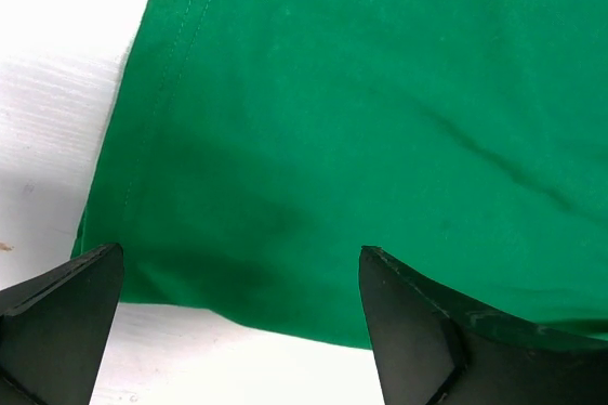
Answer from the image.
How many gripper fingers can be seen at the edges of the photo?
Two gripper fingers can be seen.

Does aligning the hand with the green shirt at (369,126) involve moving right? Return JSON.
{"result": true}

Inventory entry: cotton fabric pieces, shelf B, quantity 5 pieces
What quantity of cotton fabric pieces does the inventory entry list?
The entry lists 5 pieces.

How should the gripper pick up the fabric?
Pinch a fold or an edge of the fabric gently between the fingers and lift it slowly.

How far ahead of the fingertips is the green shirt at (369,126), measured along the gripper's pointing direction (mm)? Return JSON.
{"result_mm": 65}

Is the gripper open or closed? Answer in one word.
Open

